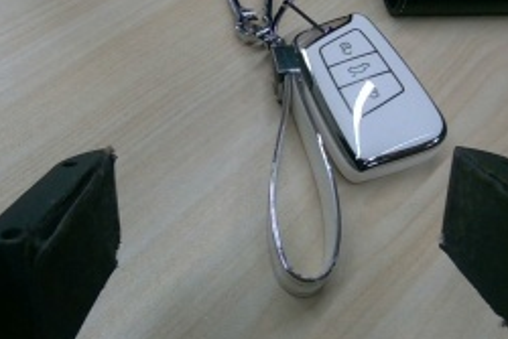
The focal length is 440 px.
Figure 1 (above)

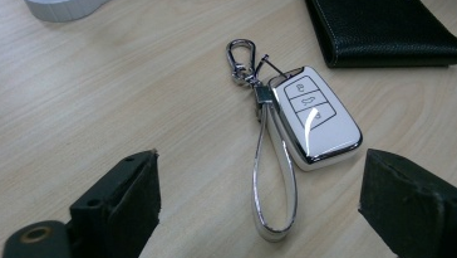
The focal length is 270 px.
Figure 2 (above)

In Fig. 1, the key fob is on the right.
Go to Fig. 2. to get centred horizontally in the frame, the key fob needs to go left.
